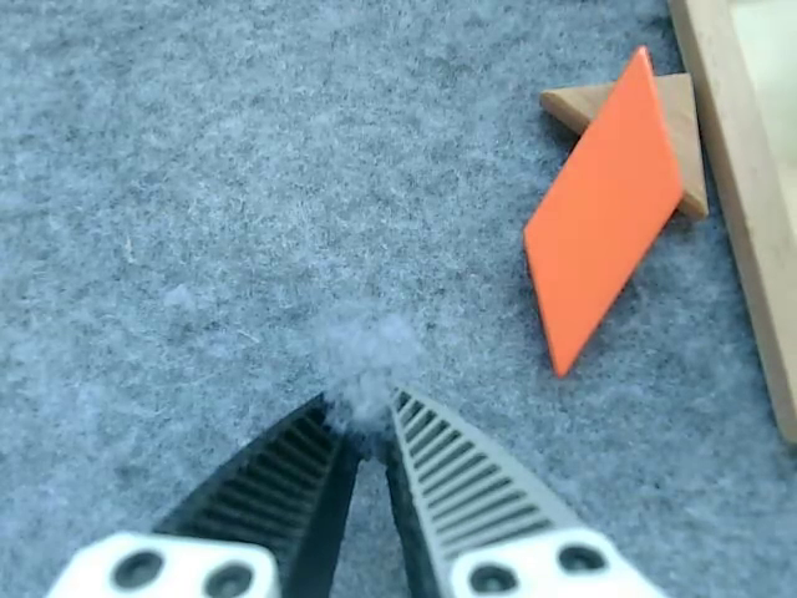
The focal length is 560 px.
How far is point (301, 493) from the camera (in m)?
0.094
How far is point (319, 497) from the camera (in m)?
0.093
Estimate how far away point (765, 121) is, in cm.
12.9
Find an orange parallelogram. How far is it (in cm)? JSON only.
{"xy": [603, 212], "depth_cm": 11.6}
